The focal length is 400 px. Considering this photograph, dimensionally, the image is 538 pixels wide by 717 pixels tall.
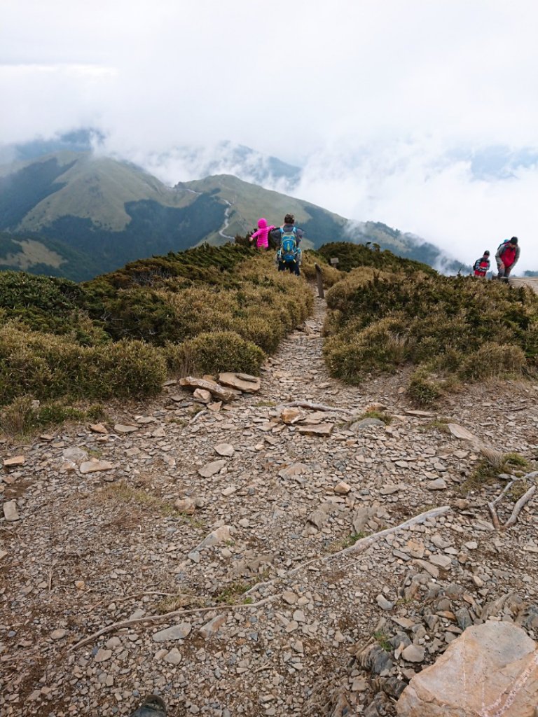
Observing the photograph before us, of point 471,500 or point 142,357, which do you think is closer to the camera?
point 471,500

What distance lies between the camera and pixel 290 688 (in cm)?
352

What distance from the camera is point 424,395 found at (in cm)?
876

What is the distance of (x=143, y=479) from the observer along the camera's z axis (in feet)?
21.0

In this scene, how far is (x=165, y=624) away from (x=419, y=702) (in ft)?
8.05

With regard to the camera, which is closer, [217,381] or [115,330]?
[217,381]

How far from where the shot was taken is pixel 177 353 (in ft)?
33.8

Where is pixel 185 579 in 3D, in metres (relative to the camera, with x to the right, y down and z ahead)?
(-0.96, 2.55, 4.63)

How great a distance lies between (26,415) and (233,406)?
4.02m

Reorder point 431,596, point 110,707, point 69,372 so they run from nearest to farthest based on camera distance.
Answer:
point 110,707 → point 431,596 → point 69,372

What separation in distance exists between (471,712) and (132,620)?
3.10 m

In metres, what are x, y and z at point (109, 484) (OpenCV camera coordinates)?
(-2.47, 1.95, 6.22)

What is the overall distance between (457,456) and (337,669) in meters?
4.14

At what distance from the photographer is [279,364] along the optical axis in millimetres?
12195

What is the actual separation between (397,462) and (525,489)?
5.87ft

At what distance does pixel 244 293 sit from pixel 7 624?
43.6 feet

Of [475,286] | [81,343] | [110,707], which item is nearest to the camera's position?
[110,707]

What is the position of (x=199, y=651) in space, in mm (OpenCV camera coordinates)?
(-662, 2785, 3820)

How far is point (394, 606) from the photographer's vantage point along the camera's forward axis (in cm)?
418

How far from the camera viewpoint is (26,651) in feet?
12.6

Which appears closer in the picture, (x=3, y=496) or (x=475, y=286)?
(x=3, y=496)

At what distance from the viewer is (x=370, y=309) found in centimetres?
1398

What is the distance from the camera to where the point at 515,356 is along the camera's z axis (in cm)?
933
